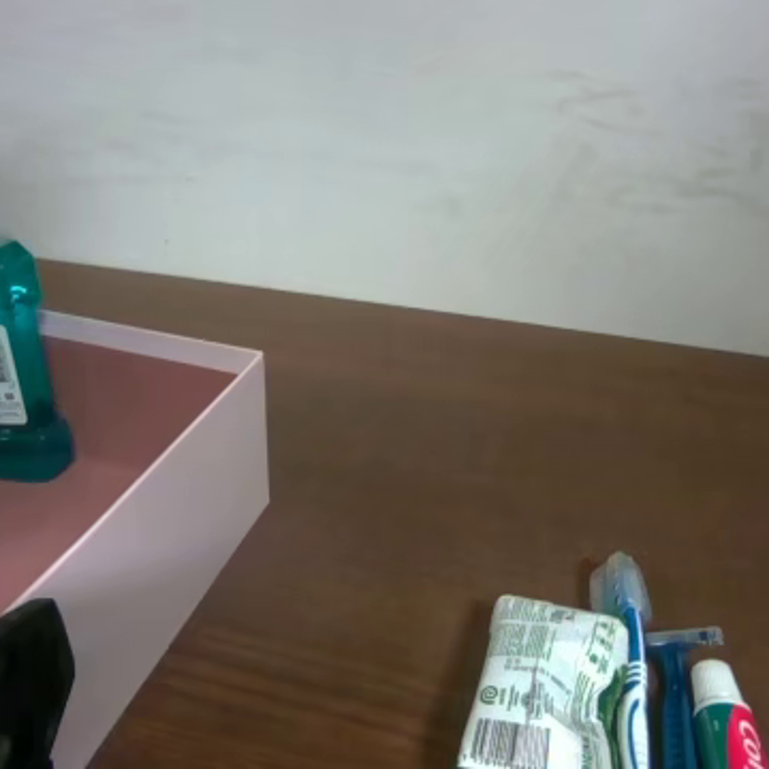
Would you need to slide right to line up with the blue toothbrush at pixel (x=618, y=597)? (Y/N) -> Y
Ignoring left-right and up-down, how far ahead of the fingers along the tool axis is the toothpaste tube at pixel (x=723, y=718)? Give it in meters. -> about 0.110 m
Does the TCP fall short of the white-and-green packet at pixel (x=539, y=727) after 0.05 m along its heading? (Y/N) -> Y
Depth estimate for the blue toothbrush at pixel (x=618, y=597), please. Give it in meters. -> about 0.313 m
